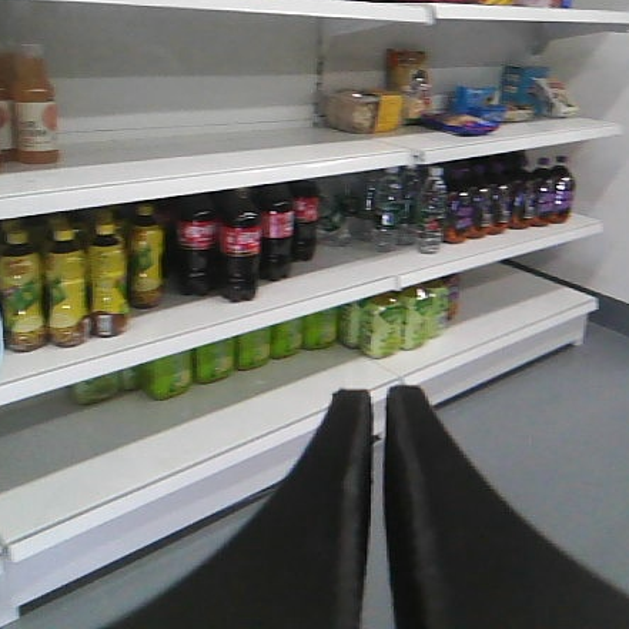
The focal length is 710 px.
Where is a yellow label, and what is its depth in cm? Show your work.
Location: (107, 258)
Edges: (107, 246), (109, 312)
Span in the image = sqrt((109 - 107)**2 + (312 - 246)**2) = 66 px
Physical span ~ 11.9 cm
Distance from the camera = focal length * physical span / span in the image = 710 * 11.9 / 66 = 128.0 cm
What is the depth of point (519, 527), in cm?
7.6
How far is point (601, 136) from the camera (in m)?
2.100
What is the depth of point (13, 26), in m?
1.220
